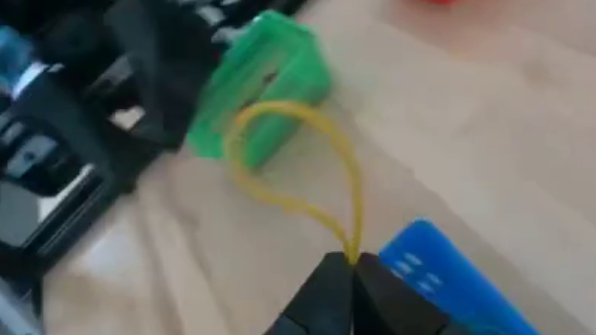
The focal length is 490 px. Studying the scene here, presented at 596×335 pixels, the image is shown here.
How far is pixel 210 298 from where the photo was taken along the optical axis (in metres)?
0.42

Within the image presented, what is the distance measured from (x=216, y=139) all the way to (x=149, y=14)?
0.951 ft

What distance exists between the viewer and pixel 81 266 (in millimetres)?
584

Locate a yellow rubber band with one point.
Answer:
[295,157]

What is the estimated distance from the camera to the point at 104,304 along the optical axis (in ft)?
1.69

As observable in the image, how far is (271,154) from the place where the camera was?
0.48 metres

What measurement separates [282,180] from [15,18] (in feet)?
0.84

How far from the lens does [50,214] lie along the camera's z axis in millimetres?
645

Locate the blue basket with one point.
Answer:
(464,299)

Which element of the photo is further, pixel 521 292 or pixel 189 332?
pixel 189 332

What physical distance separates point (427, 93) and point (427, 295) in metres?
0.17

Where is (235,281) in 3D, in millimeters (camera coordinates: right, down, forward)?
(-53, 99, 416)

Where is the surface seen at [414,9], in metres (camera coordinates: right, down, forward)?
(0.109, -0.148, 0.461)

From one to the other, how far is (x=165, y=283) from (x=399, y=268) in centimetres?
27.2

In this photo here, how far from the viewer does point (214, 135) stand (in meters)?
0.52

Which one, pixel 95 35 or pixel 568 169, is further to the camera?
pixel 568 169

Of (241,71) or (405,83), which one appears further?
(241,71)

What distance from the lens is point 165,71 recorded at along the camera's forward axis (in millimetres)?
228

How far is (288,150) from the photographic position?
46.6 cm
